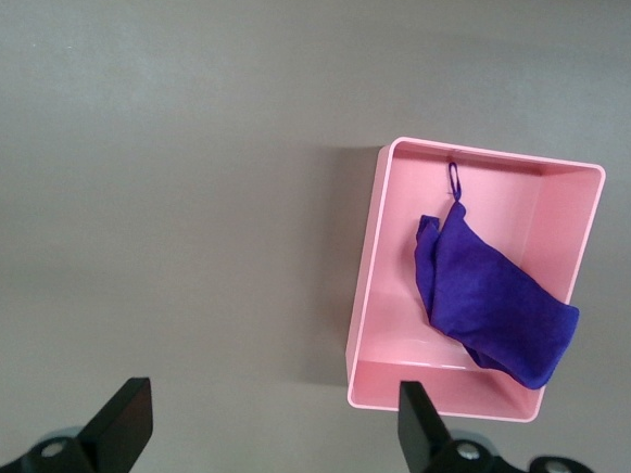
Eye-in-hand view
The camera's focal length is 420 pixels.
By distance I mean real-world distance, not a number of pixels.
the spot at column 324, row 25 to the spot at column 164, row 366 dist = 500 millimetres
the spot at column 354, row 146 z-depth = 538 millimetres
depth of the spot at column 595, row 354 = 623 millimetres
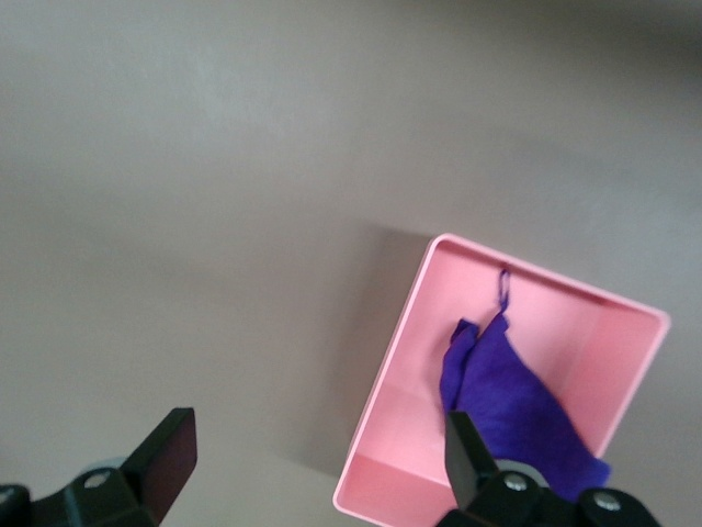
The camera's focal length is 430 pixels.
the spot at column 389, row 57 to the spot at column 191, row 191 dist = 284 millimetres
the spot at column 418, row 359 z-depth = 533 millimetres
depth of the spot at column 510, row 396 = 511 millimetres
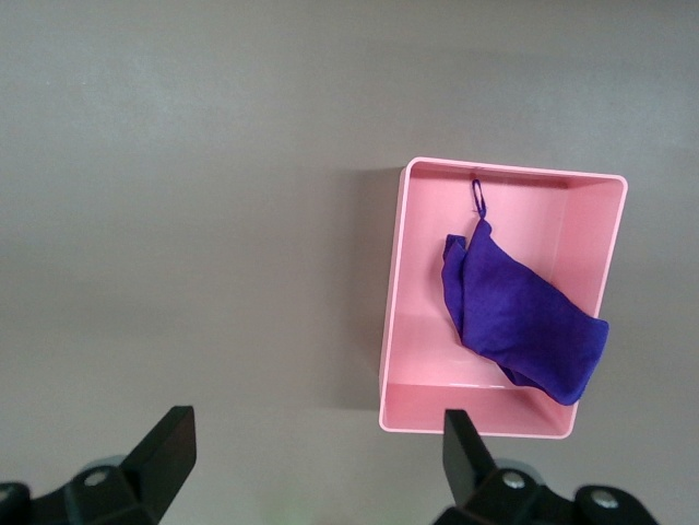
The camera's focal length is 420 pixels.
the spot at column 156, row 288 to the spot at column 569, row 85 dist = 588 millimetres
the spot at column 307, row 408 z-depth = 607 millimetres
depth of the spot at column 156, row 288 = 558 millimetres
